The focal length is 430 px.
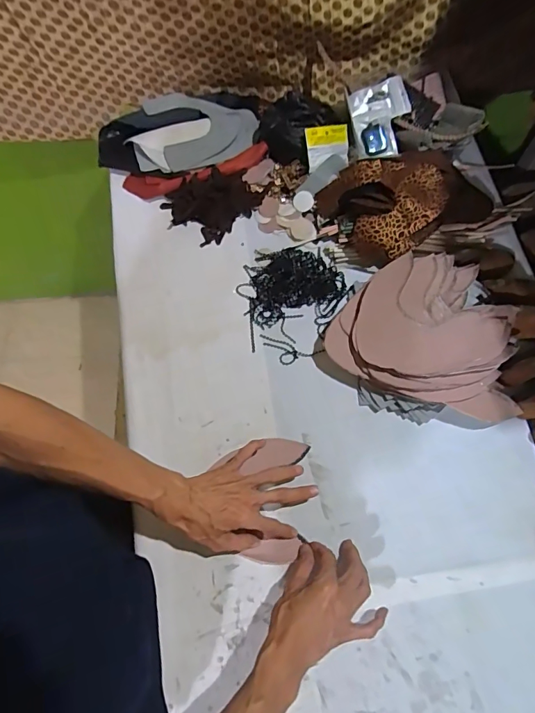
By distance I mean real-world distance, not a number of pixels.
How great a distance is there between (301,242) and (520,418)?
0.438 meters

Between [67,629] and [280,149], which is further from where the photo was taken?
[280,149]

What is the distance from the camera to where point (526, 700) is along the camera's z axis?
0.517 metres

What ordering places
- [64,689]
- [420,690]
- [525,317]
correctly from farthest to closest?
[525,317], [420,690], [64,689]

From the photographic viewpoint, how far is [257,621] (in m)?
0.549

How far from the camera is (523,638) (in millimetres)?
539

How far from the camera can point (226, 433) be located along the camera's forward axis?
63.5cm

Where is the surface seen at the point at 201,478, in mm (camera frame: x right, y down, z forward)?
(-83, 153, 538)

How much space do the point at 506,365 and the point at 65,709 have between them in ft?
2.074

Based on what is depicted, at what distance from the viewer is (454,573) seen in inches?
22.17

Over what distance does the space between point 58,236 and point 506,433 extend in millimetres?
1299

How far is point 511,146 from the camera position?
108.0cm

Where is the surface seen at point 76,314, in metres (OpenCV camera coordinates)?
(-0.684, -0.151, 1.540)

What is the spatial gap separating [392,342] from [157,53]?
67.0 centimetres

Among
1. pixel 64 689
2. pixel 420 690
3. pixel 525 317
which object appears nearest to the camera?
pixel 64 689

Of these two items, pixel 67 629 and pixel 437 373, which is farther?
pixel 437 373

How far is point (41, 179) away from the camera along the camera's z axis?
108.9 cm

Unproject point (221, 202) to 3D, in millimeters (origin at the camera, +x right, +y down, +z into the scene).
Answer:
(-81, -270, 754)

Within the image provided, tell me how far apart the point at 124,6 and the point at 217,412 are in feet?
2.194

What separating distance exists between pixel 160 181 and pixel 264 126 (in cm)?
21.0

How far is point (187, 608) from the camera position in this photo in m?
0.555

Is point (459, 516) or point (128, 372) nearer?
point (459, 516)

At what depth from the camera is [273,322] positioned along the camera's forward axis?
69.5 cm
